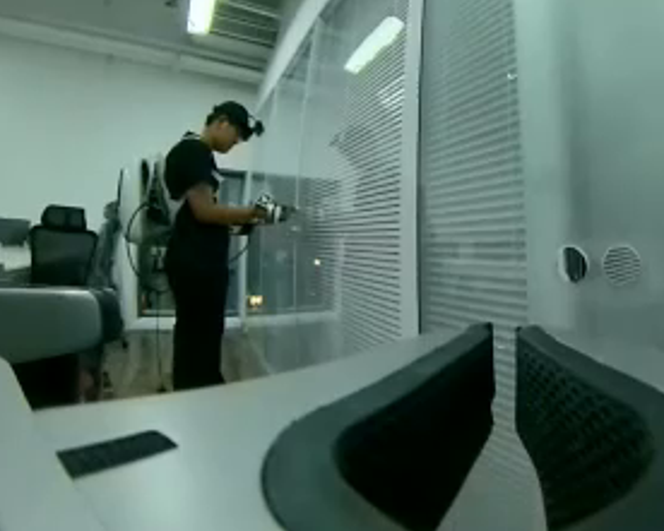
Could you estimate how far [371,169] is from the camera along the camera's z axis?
1.118 metres

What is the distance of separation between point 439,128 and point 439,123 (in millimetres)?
12

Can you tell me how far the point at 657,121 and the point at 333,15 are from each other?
5.947ft

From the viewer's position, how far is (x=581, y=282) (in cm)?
42.7

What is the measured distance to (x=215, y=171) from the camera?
1782 millimetres

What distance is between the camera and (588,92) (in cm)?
36.4

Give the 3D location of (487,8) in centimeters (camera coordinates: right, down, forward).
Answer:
(27.8, -51.1, 55.9)

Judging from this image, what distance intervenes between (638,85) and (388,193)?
0.752 metres

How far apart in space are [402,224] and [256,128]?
1.321 m

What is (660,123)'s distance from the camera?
0.275m

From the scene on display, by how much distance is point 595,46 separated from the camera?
33.7cm

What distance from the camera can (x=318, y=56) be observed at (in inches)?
71.38

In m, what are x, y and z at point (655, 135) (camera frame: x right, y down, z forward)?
(0.363, -0.130, 0.285)

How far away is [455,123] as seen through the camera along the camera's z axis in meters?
0.691

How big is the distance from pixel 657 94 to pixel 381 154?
0.831m

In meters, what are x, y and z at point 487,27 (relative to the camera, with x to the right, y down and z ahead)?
(0.279, -0.466, 0.567)

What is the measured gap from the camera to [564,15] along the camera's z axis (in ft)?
1.229
